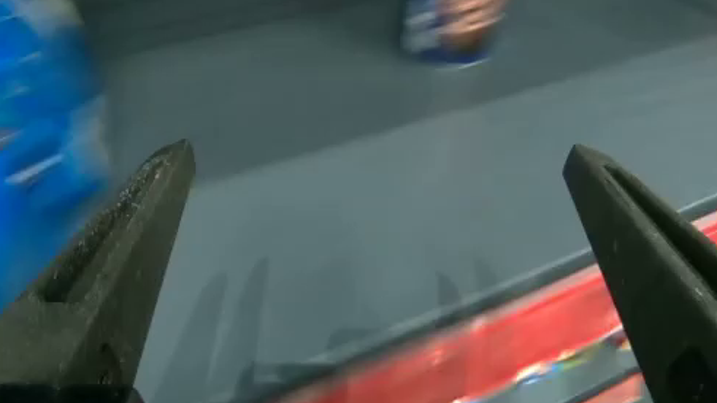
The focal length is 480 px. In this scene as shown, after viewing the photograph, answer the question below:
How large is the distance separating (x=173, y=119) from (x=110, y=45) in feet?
0.349

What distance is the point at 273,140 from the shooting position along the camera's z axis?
30.7 centimetres

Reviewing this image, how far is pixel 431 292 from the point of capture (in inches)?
9.47

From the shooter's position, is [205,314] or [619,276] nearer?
[619,276]

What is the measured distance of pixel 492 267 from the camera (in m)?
0.253

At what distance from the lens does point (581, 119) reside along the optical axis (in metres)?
0.326

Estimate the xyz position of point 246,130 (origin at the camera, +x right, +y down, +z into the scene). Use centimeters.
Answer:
(-7.4, -4.7, 31.1)

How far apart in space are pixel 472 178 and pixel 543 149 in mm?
55

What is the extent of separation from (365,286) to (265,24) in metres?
0.247

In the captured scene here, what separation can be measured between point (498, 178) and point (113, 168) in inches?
9.33

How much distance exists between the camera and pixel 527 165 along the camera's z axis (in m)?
0.301

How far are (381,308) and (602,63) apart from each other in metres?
0.268

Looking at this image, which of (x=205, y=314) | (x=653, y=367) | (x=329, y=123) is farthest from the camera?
(x=329, y=123)

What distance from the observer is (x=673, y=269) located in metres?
0.085

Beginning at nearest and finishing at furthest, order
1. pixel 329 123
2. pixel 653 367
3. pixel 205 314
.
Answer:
pixel 653 367 → pixel 205 314 → pixel 329 123

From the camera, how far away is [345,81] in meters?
0.345

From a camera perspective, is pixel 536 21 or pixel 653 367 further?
pixel 536 21

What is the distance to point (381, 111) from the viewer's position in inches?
12.82

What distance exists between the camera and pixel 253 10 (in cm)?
39.2

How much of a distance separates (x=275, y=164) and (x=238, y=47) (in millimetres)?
126

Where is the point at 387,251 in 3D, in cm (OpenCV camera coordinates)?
(1.5, 2.7, 26.0)

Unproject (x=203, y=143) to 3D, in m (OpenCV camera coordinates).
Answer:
(-0.100, -0.037, 0.303)
